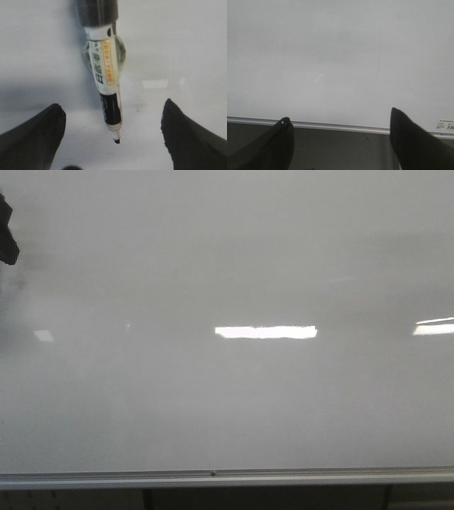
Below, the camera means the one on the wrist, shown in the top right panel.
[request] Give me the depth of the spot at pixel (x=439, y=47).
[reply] 299 millimetres
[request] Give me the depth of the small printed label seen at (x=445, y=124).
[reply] 389 millimetres
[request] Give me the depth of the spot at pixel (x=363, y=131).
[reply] 401 millimetres
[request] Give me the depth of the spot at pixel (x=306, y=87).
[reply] 349 millimetres
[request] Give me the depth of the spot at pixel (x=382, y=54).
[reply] 308 millimetres
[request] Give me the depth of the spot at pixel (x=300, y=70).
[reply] 330 millimetres
